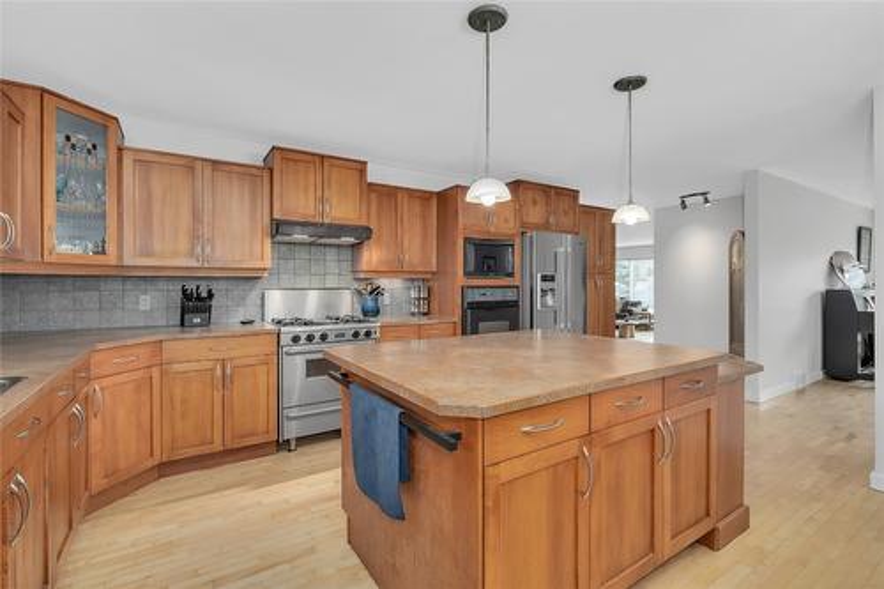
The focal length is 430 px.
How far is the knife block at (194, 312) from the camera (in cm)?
324.0
